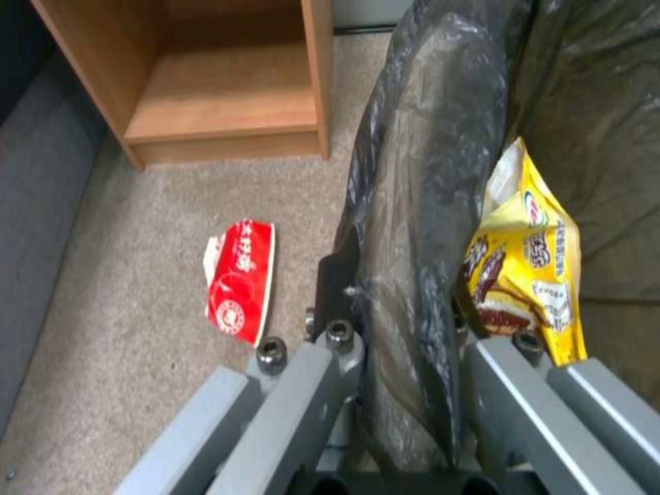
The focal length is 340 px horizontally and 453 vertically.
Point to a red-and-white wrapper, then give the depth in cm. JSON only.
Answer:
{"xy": [240, 278], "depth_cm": 53.0}

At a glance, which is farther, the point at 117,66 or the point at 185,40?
the point at 185,40

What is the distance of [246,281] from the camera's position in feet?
1.75

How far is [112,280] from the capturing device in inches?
23.74

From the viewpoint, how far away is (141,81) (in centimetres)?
70.7

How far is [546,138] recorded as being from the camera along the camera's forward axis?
23.0cm

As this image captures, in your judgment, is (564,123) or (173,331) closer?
(564,123)

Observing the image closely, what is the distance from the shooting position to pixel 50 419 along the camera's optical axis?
1.669 ft

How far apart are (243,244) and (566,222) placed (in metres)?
0.45

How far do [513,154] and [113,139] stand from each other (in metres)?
0.82

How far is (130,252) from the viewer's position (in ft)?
2.05

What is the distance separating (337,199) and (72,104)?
0.54 m

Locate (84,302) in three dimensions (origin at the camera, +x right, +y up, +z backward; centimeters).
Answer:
(-42.7, -6.1, -59.0)

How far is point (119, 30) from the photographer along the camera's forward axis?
2.114 ft

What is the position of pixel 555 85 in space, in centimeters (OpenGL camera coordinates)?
(14.0, 7.9, -21.1)

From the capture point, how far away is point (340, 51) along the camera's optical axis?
32.37 inches

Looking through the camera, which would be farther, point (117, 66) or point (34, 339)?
point (117, 66)

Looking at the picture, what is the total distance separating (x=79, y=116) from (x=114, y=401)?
45.3 cm
